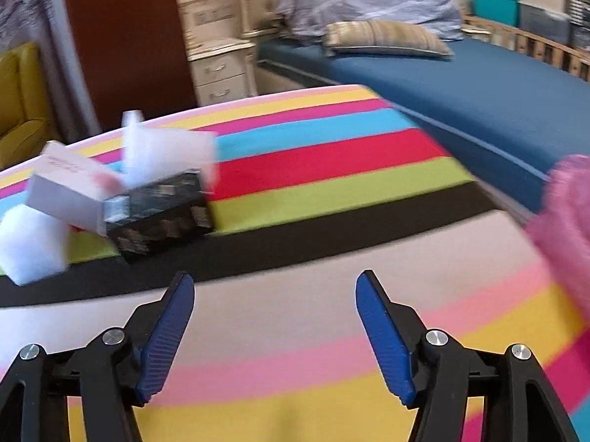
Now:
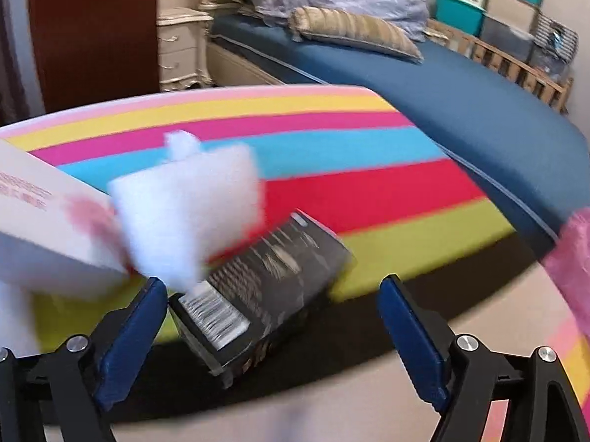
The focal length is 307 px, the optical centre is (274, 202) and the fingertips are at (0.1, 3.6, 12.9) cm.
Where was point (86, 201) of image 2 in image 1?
[108, 175]
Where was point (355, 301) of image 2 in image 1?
[296, 223]
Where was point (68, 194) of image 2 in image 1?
[96, 171]
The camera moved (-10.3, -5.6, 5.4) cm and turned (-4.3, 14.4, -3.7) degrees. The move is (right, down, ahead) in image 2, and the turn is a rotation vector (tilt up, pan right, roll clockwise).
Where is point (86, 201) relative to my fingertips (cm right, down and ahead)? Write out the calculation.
Match in image 1: (108, 175)
Lens distortion: too large to triangulate
Estimated depth ~ 15.0 cm
Right of the camera ~ -10.7 cm
Down from the camera ~ 0.0 cm
Offset = (right, down, depth) - fingertips = (-10.7, 0.0, 15.0) - (0.1, 3.6, 12.9) = (-10.8, -3.6, 2.1) cm
Between the fingers? no
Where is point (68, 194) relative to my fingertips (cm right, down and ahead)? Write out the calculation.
Match in image 1: (96, 171)
Lens distortion: too large to triangulate
Estimated depth ~ 14.0 cm
Right of the camera ~ -11.3 cm
Down from the camera ~ -0.4 cm
Offset = (right, down, depth) - fingertips = (-11.3, -0.4, 14.0) - (0.1, 3.6, 12.9) = (-11.4, -4.0, 1.1) cm
Between the fingers? no
